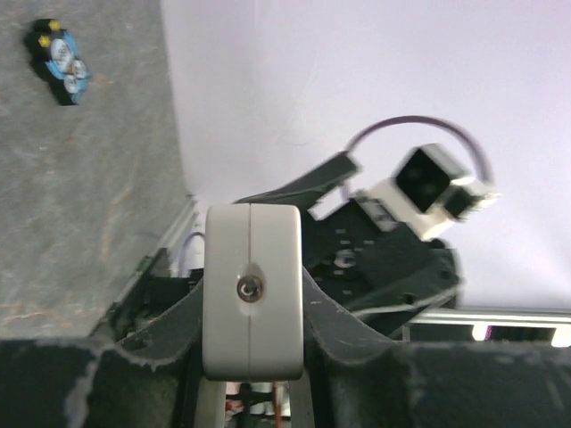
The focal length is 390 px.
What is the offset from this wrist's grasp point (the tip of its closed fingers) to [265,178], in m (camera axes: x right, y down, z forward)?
(-0.032, -0.093, 0.658)

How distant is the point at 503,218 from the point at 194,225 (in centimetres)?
64.7

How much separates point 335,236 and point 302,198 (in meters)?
0.044

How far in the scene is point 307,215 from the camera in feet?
1.021

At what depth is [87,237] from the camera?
0.428m

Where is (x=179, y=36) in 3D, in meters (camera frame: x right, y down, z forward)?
(-0.193, -0.324, 0.689)

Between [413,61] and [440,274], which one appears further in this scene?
[413,61]

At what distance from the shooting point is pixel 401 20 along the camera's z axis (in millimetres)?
670

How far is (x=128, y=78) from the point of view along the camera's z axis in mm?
530

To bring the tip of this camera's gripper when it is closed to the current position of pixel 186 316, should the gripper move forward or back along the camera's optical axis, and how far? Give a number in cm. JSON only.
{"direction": "back", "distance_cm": 5.9}

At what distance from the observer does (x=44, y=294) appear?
35.4 centimetres

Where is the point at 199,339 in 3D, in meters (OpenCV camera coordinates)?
(-0.019, 0.028, 0.086)

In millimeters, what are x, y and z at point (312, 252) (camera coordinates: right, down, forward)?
(20, 29, 292)

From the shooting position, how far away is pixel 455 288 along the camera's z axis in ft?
0.875

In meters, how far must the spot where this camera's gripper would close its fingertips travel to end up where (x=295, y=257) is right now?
0.060

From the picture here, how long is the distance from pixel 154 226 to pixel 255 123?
0.286m

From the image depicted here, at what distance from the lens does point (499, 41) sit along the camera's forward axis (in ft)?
2.206

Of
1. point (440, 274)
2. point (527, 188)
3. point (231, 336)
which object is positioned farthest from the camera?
point (527, 188)

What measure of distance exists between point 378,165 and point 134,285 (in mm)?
511

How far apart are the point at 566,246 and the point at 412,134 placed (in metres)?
0.410

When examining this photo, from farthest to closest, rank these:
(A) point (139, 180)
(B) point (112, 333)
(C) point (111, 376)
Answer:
(A) point (139, 180) → (B) point (112, 333) → (C) point (111, 376)

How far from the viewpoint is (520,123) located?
0.727 meters

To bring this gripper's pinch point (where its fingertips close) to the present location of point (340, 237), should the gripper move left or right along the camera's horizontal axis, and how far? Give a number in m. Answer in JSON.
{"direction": "right", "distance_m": 0.053}

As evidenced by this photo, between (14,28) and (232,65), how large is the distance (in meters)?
0.434

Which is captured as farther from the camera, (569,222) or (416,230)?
(569,222)

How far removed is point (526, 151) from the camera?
0.749 metres

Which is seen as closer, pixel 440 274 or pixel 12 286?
pixel 440 274
